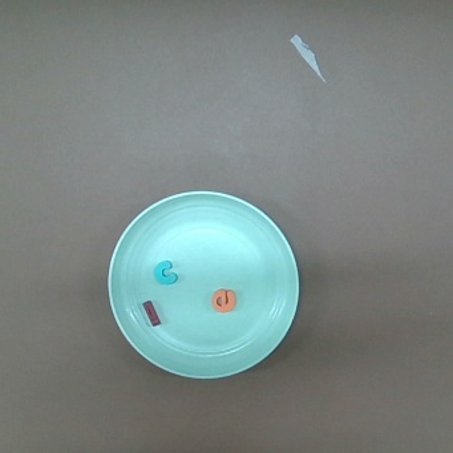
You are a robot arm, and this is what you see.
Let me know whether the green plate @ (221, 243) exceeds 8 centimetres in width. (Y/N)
Y
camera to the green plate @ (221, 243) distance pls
54.4 centimetres
